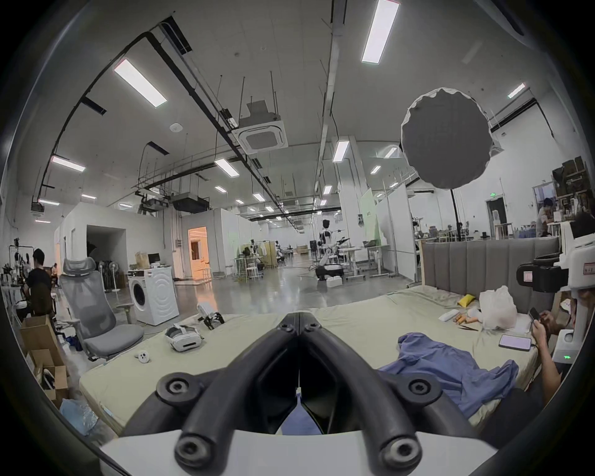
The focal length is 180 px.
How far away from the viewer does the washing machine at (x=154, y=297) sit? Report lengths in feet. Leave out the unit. 6.2
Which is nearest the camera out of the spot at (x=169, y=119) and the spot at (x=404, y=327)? spot at (x=404, y=327)
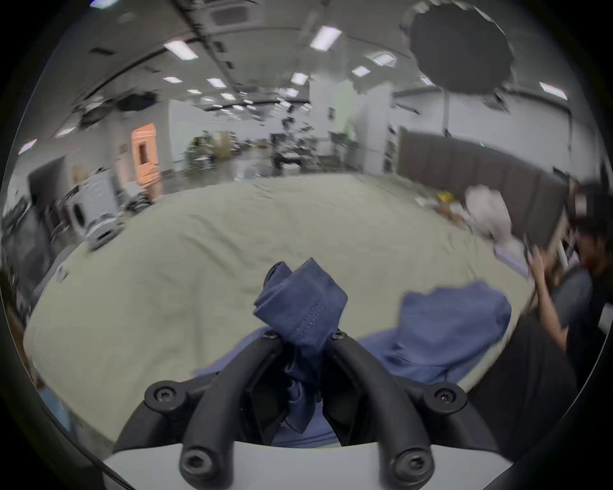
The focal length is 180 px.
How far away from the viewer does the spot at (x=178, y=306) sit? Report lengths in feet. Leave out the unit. 0.8
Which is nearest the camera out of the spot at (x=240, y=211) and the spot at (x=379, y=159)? spot at (x=240, y=211)
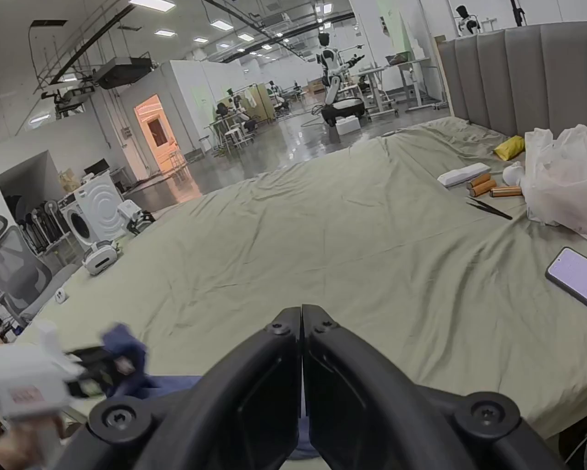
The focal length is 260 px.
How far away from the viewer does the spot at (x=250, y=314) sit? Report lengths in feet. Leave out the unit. 1.6
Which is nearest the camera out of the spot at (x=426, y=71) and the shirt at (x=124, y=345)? shirt at (x=124, y=345)
